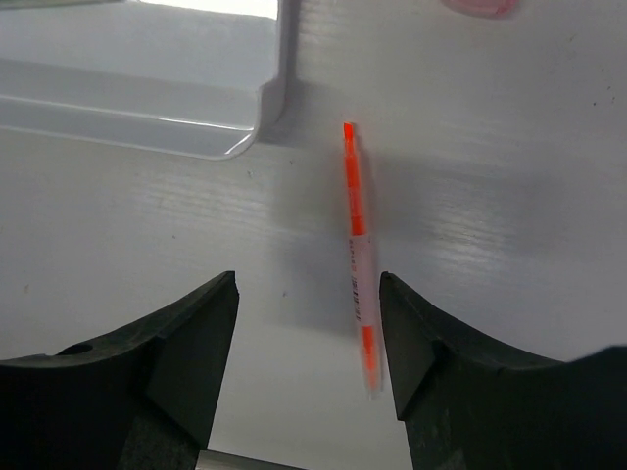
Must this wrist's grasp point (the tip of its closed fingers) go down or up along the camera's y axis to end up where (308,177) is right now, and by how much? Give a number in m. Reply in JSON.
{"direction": "up", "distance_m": 0.042}

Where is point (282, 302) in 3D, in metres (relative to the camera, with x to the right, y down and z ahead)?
(-0.020, 0.035, 0.191)

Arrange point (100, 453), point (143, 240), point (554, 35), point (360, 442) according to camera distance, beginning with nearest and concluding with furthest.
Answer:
point (100, 453), point (554, 35), point (143, 240), point (360, 442)

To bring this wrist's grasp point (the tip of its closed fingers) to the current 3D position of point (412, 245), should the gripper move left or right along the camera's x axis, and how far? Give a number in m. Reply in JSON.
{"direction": "right", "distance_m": 0.046}

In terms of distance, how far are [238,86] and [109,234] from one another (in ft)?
0.328

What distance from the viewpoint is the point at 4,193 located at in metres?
0.183

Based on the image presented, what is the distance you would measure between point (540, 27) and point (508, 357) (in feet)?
0.382

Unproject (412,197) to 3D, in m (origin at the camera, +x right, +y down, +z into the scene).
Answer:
(0.038, -0.014, 0.160)

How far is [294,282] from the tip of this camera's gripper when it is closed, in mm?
37

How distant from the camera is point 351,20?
5.28 inches

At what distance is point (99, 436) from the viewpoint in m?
0.062

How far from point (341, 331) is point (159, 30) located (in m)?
0.153

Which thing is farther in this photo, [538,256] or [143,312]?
[143,312]

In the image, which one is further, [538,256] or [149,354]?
[538,256]

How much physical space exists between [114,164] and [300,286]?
0.101 metres

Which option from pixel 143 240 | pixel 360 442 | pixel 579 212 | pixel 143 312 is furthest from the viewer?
pixel 360 442

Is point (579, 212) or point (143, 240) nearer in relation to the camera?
point (579, 212)

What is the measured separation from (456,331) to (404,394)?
26 millimetres

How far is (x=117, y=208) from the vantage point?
0.179m

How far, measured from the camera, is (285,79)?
0.475 ft

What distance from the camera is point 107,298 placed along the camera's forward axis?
8.06 inches

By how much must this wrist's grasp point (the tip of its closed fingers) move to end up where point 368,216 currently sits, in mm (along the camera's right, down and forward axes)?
(26, -26, 16)

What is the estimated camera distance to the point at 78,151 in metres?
0.169

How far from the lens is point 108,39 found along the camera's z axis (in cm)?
14.5

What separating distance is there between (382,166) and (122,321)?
0.164m

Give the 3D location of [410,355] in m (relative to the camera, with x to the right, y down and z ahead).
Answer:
(0.022, 0.030, 0.093)

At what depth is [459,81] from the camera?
0.454 feet
